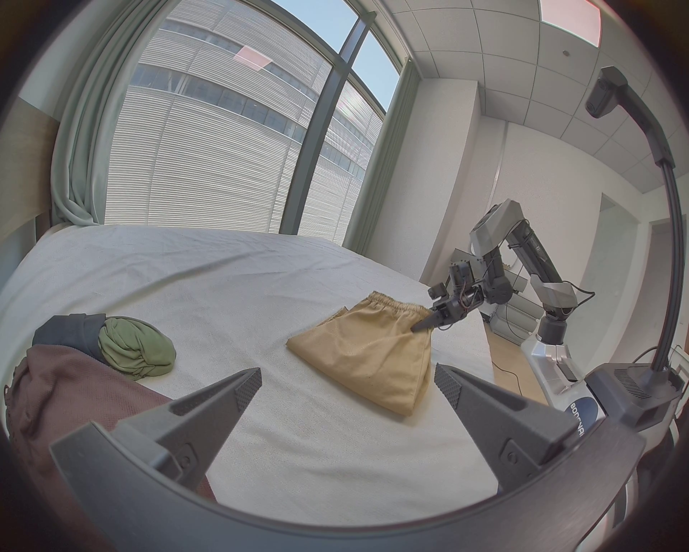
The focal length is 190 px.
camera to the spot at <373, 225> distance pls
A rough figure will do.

222 centimetres.

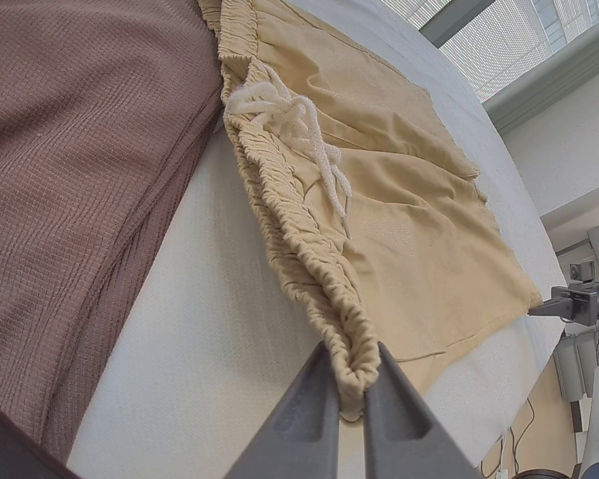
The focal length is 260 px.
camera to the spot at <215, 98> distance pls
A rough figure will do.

15 centimetres.

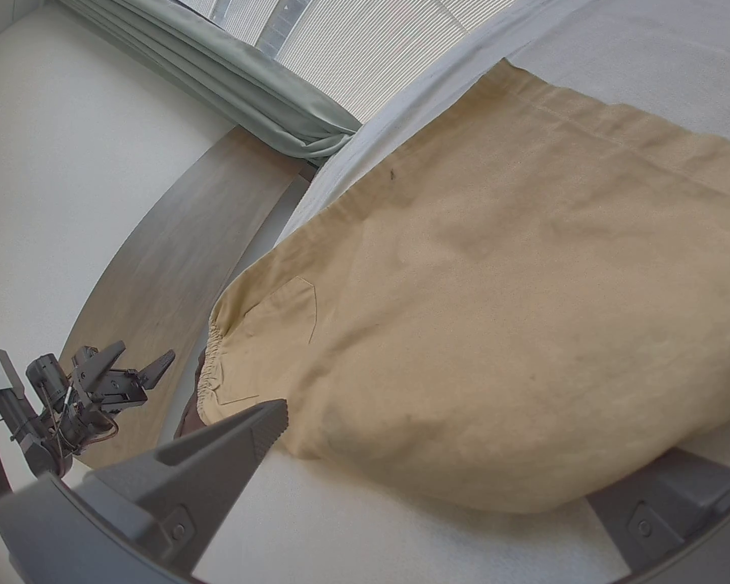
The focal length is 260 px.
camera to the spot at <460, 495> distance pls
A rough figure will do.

7 centimetres.

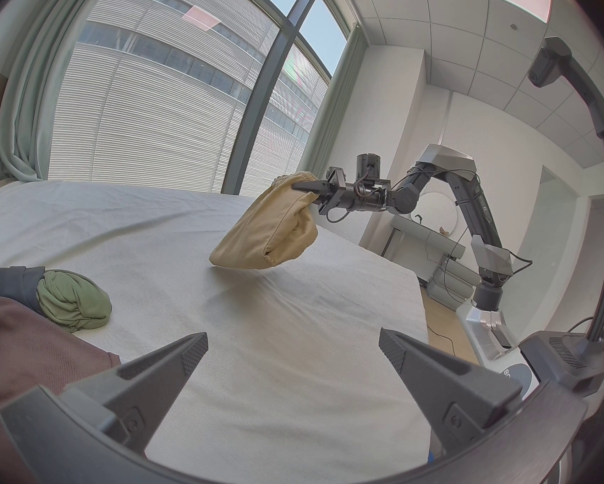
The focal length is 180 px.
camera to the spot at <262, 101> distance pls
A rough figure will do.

123 centimetres.

